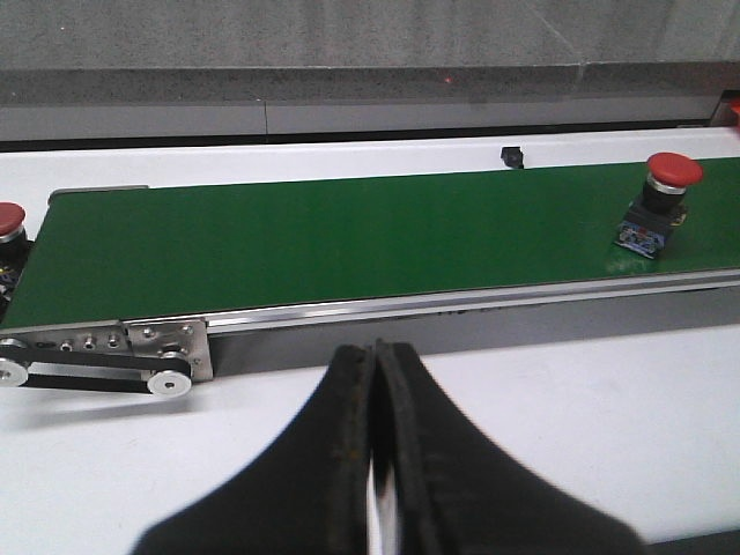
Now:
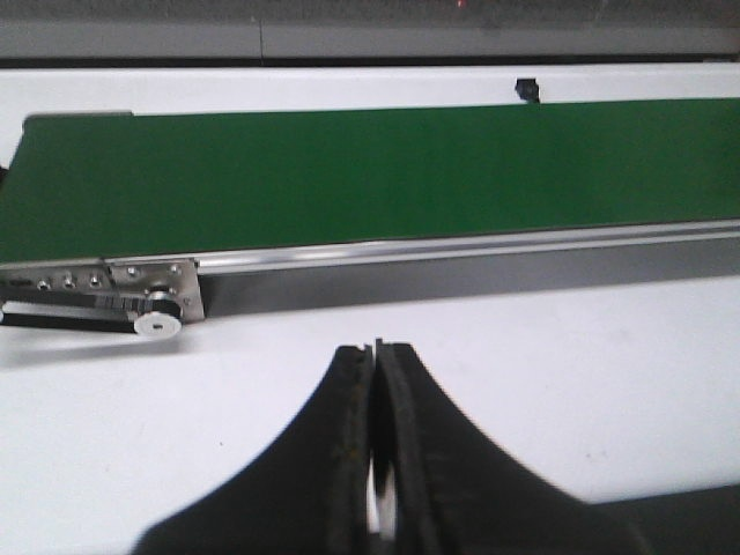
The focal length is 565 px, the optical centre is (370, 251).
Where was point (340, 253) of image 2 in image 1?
[342, 310]
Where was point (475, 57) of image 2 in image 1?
[464, 128]
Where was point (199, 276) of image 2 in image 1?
[209, 336]
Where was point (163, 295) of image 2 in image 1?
[176, 354]
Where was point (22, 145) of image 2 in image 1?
[47, 218]
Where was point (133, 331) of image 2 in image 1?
[146, 390]
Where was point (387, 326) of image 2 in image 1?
hidden
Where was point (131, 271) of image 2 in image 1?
[146, 331]
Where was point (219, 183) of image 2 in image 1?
[228, 249]
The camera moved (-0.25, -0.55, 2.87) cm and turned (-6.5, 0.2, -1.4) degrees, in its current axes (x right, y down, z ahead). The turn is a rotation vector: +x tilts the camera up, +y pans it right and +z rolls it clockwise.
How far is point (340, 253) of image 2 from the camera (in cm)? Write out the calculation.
In image 1: (342, 310)
Lens distortion: small
Corrected for the turn = (342, 310) rotated by (6.5, -0.2, 1.4) degrees = (340, 245)
Shift in y = 245 − 253 = -8 px, too small to triangulate
Depth ≈ 37.1 cm
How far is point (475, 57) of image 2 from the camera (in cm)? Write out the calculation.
In image 1: (464, 128)
Lens distortion: small
Corrected for the turn = (464, 128) rotated by (6.5, -0.2, 1.4) degrees = (469, 61)
Shift in x = 469 − 475 = -6 px, too small to triangulate
Depth ≈ 66.0 cm
